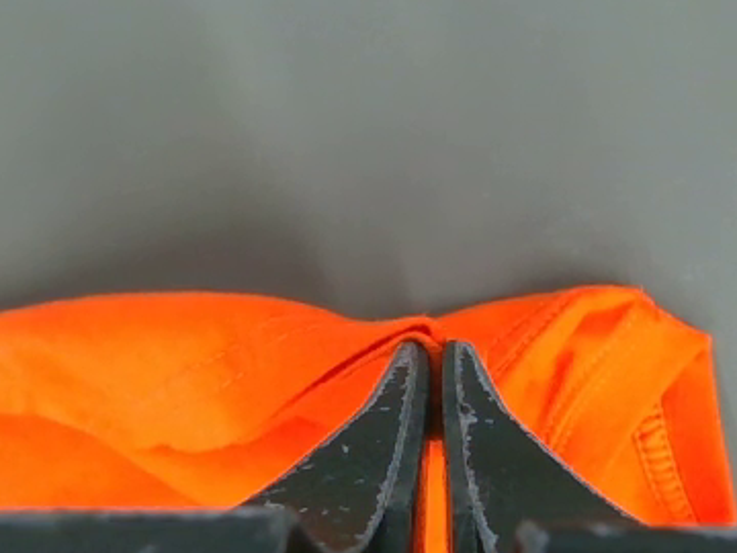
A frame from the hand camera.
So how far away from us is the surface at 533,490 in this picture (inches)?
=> Approx. 3.2 in
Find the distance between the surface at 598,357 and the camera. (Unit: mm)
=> Approx. 249 mm
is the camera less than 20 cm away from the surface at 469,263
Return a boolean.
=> False
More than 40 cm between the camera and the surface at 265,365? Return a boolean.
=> False
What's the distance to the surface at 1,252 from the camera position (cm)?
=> Approx. 26.7 cm
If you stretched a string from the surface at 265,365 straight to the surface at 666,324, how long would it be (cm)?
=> Approx. 12.7 cm
